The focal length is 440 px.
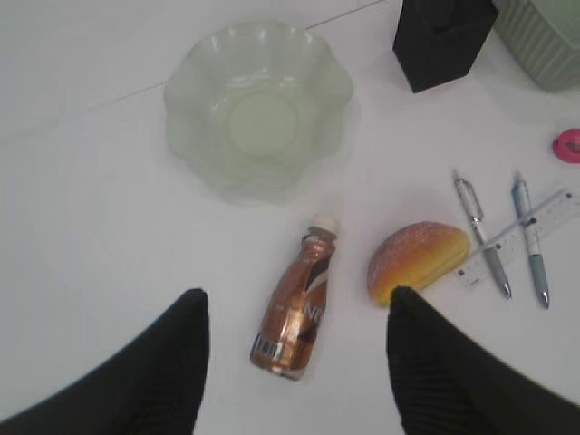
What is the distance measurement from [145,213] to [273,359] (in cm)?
23.6

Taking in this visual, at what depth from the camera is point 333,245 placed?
18.51 inches

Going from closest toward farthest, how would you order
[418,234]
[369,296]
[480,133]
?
[418,234] → [369,296] → [480,133]

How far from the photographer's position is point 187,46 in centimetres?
59.8

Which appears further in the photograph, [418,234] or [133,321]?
[133,321]

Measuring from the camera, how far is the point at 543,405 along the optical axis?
0.068 m

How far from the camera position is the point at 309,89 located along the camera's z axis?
0.551m

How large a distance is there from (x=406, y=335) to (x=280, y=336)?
0.338 m

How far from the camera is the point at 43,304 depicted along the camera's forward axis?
0.510m

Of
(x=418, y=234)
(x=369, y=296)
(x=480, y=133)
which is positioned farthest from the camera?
(x=480, y=133)

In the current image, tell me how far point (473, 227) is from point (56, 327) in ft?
1.561

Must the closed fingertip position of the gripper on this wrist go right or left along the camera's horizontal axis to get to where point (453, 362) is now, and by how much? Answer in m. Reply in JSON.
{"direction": "right", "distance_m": 0.028}

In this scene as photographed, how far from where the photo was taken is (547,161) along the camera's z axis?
0.514 metres

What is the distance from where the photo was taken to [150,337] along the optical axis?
3.60 inches

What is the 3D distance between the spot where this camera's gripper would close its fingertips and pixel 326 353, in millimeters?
374

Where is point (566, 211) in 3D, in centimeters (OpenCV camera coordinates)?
(30.1, 0.9, 49.2)

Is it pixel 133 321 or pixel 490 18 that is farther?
pixel 133 321

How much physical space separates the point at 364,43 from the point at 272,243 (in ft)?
0.943

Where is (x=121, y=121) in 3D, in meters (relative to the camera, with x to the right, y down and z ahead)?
(-0.216, -0.104, 0.572)

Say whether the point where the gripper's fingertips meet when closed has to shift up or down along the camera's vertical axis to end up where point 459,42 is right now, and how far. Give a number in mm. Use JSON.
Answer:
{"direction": "up", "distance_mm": 202}

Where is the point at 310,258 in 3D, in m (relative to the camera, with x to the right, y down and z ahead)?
(0.020, 0.057, 0.456)

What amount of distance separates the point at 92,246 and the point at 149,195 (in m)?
0.087

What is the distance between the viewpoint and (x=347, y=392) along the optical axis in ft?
1.502

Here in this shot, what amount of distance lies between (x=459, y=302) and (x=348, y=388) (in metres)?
0.148

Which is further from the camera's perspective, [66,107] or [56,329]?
[66,107]

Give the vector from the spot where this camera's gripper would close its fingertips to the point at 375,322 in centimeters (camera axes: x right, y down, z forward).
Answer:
(8.8, 9.5, 35.6)

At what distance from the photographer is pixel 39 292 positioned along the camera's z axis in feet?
1.689
